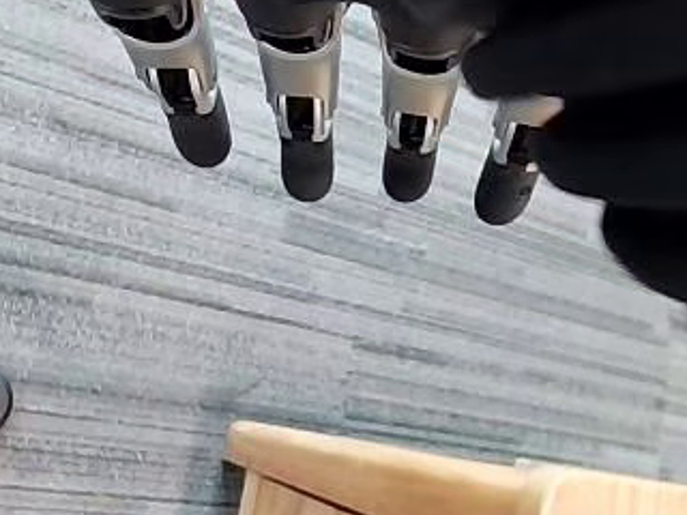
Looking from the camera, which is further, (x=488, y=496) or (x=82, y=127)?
(x=82, y=127)

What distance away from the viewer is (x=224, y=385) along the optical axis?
62.0 centimetres

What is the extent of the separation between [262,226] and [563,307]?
15.21 inches

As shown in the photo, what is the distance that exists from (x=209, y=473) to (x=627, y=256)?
1.946 ft

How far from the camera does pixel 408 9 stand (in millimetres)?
68

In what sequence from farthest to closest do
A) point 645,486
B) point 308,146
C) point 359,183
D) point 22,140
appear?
point 359,183
point 22,140
point 645,486
point 308,146

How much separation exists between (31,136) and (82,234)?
0.090 m

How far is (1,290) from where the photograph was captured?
1.872 ft

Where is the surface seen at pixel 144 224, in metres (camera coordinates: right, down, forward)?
(-0.173, -0.028, 0.618)

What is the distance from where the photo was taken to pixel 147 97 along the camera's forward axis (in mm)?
637

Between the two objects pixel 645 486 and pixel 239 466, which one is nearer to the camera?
pixel 645 486

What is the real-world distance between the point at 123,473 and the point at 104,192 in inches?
9.59

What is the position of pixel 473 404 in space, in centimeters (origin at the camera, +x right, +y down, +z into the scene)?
(14.7, 16.8, 71.3)

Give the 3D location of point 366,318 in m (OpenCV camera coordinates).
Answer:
(0.025, 0.066, 0.683)

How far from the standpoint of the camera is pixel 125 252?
0.608 meters

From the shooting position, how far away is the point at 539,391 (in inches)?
29.58

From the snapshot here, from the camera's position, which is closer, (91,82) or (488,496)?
(488,496)

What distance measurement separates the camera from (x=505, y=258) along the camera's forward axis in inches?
29.97

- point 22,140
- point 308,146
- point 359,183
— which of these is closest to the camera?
point 308,146

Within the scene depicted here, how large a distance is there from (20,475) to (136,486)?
0.283 feet

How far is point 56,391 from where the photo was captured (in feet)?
1.879

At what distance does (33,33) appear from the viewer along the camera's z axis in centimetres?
61.0

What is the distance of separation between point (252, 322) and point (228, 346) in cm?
3.1
